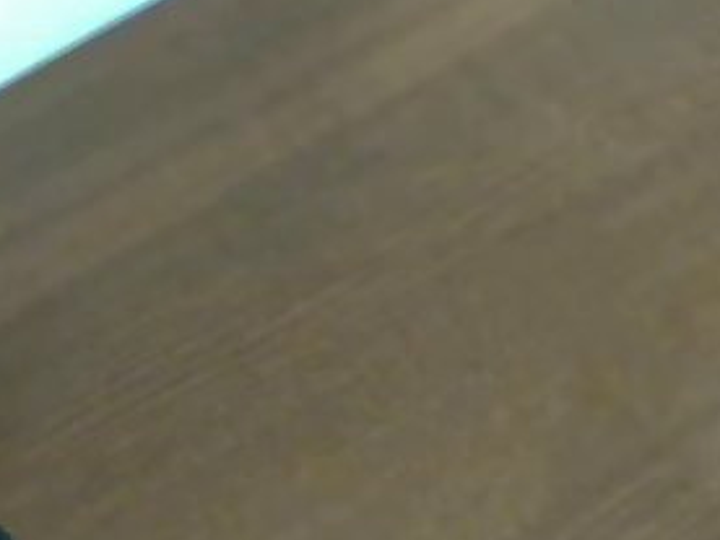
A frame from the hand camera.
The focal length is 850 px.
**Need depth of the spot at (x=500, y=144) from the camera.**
Around 43.3 centimeters.

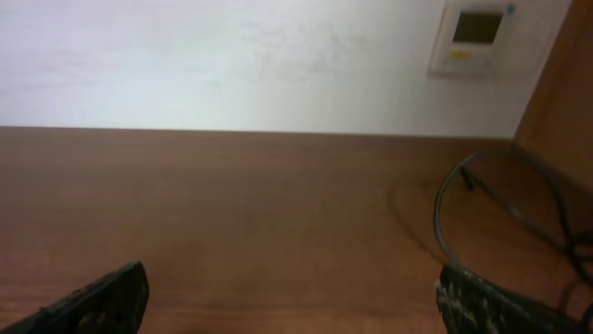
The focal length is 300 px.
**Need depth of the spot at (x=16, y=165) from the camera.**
Around 48.2 centimeters.

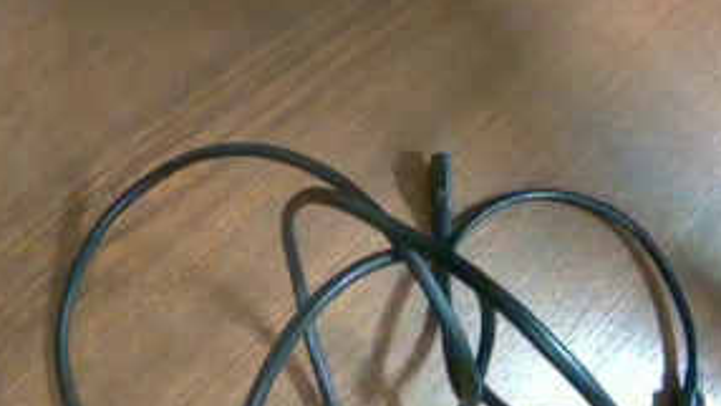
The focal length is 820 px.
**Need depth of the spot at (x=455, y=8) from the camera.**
Around 46.0 centimeters.

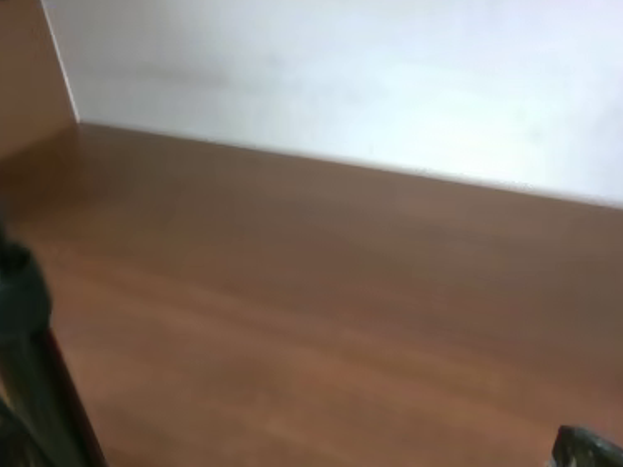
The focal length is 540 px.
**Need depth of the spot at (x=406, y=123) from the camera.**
Around 93.2 centimeters.

